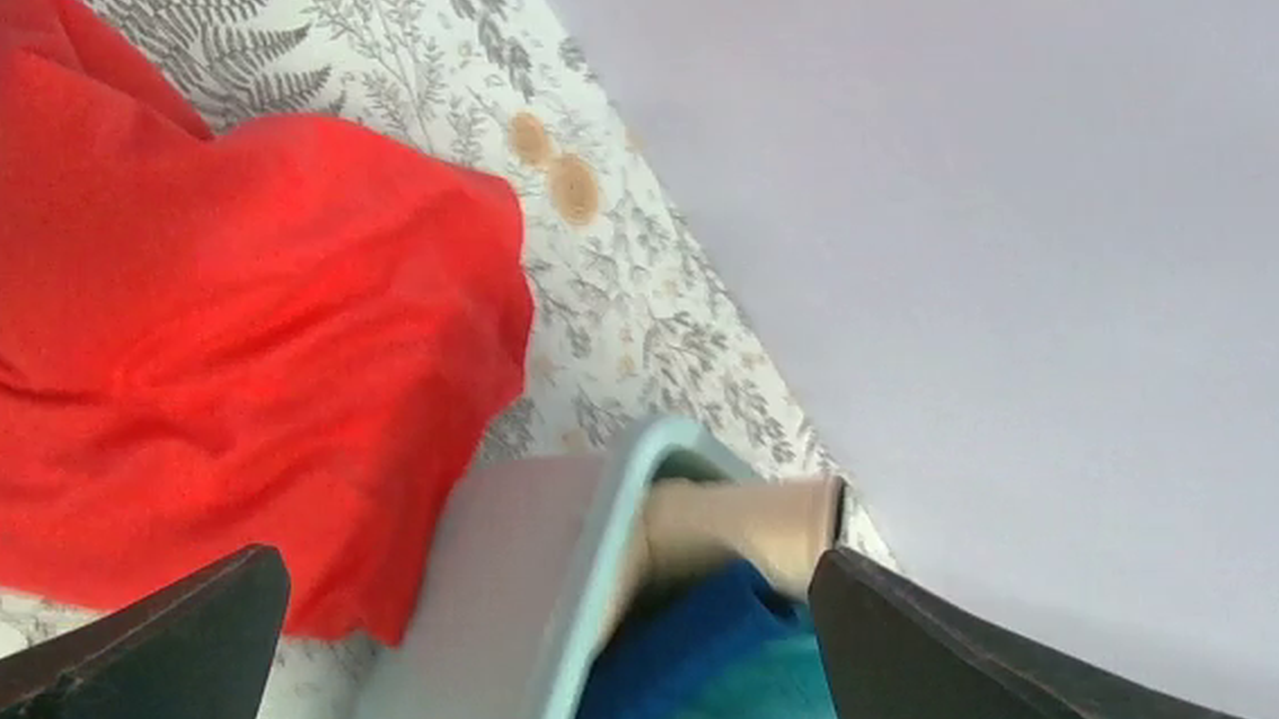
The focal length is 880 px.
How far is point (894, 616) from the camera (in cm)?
11.5
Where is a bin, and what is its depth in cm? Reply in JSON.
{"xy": [461, 690], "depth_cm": 33.8}
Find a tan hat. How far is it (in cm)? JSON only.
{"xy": [731, 530], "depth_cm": 31.4}
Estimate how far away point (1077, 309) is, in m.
0.49
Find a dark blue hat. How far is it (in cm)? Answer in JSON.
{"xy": [709, 641], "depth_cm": 29.7}
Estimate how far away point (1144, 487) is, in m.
0.58
